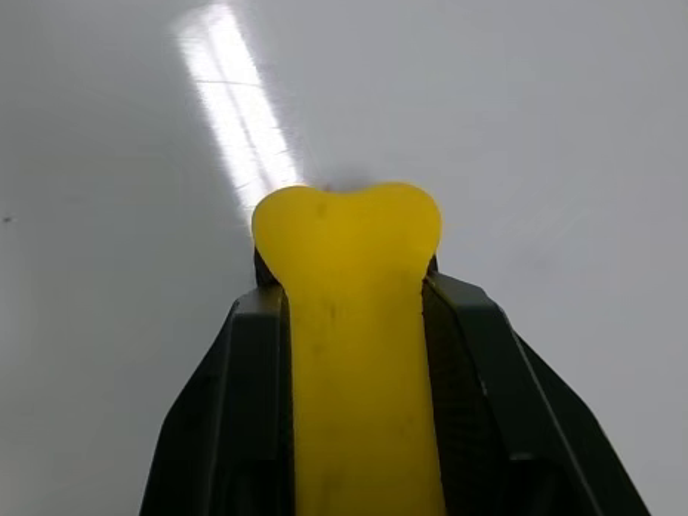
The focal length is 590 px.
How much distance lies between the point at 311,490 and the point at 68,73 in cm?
10.4

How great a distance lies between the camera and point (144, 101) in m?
0.13

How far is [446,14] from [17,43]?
10.1 centimetres

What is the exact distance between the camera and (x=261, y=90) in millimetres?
132

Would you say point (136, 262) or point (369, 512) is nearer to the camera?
point (369, 512)

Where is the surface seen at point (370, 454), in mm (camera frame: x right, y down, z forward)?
(3, 26, 79)

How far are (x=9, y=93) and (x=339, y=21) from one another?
0.08 meters

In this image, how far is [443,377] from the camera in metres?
0.08

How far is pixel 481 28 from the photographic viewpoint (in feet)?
0.47

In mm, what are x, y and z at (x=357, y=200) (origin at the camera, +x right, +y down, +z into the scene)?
(2, -10, 100)

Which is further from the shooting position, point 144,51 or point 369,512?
point 144,51

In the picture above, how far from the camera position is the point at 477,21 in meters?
0.14

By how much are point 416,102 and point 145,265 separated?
0.236 ft

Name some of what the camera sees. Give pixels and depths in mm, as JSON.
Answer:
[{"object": "eraser", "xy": [354, 336], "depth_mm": 88}]

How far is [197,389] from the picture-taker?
0.07 m

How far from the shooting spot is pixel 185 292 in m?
0.12

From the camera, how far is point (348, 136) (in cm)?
13.3
